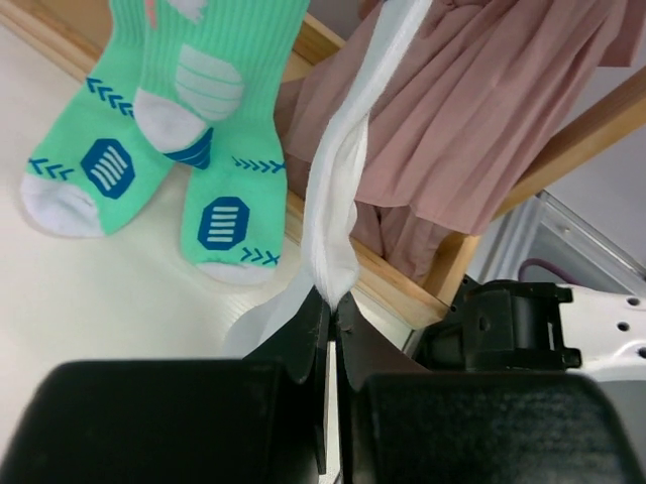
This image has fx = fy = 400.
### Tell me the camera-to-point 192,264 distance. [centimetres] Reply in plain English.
36.8 cm, roughly.

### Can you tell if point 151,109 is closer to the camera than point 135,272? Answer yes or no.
Yes

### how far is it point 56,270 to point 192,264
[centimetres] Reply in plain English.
11.0 cm or so.

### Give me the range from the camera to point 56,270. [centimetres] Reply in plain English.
That's 32.9 cm.

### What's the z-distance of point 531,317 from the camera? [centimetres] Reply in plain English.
28.0 cm, roughly.

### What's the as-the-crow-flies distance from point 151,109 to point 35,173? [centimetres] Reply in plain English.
They're about 12.6 cm apart.

